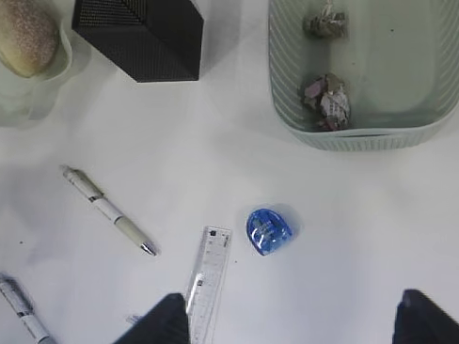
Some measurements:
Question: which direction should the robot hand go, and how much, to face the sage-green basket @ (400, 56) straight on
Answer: 115mm to the right, then 21mm up

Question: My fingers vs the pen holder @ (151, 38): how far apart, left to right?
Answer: 112mm to the left

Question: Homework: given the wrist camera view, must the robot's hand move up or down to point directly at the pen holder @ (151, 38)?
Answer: up

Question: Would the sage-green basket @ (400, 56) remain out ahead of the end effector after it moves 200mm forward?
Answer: yes

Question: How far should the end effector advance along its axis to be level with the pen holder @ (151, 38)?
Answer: roughly 334mm

